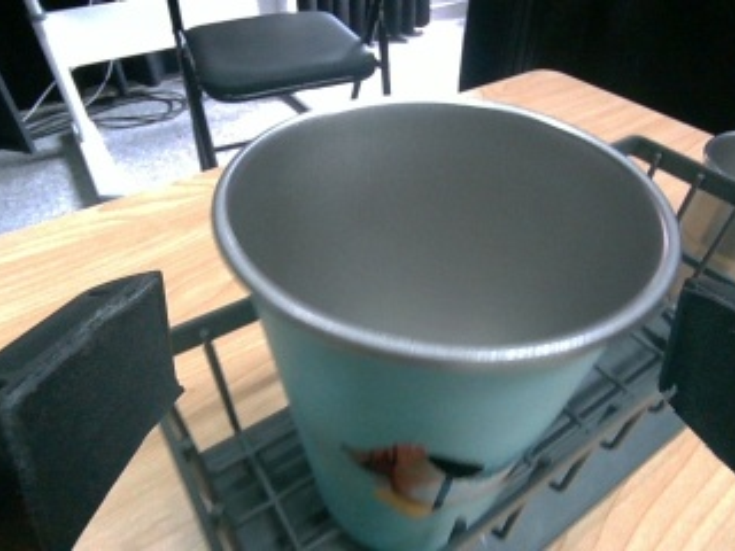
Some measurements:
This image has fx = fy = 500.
[INFO] point column 120, row 407 camera distance (mm): 71
[INFO] point column 338, row 159 depth (from camera) (mm): 126
[INFO] depth to point column 453, row 453 (mm): 91
[INFO] point column 653, row 122 observed depth (mm): 458
[INFO] point column 628, row 455 to point column 226, row 458 straight line (mm): 164
[INFO] camera depth of point column 347, row 285 (mm): 147
[INFO] point column 628, row 455 distance from lens (mm): 208
[INFO] point column 453, row 453–point column 347, row 285 distance (mm): 67
